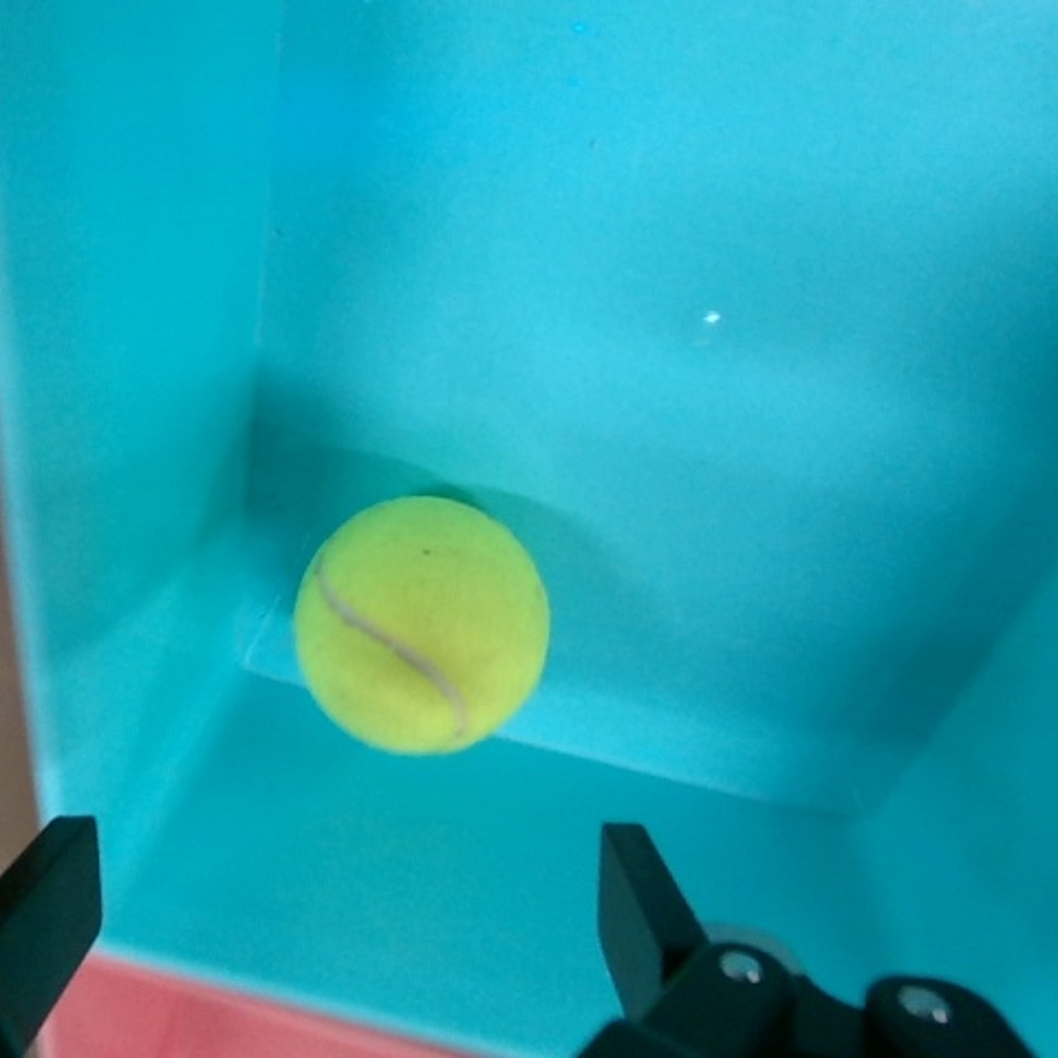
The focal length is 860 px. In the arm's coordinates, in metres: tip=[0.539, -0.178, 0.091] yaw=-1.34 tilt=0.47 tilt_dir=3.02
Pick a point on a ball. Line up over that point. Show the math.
Ball: at (419, 607)
Where the gripper would land: (388, 723)
Offset right in the picture ≈ 0.005 m
Offset up in the picture ≈ 0.027 m
Picture right, in the arm's axes = (cos(yaw), sin(yaw)) = (cos(-1.34), sin(-1.34)) = (0.229, -0.973)
Picture up, in the arm's axes = (-sin(yaw), cos(yaw)) = (0.973, 0.229)
Move = offset right × picture right + offset up × picture up = 0.005 × (0.229, -0.973) + 0.027 × (0.973, 0.229) = (0.027, 0.001) m
New position = tip + move = (0.539, -0.178) + (0.027, 0.001) = (0.566, -0.177) m
Distance to move = √(0.027² + 0.001²) = 0.027 m
Lined up already (within 0.02 m)? 0.027 ≥ 0.02, so no
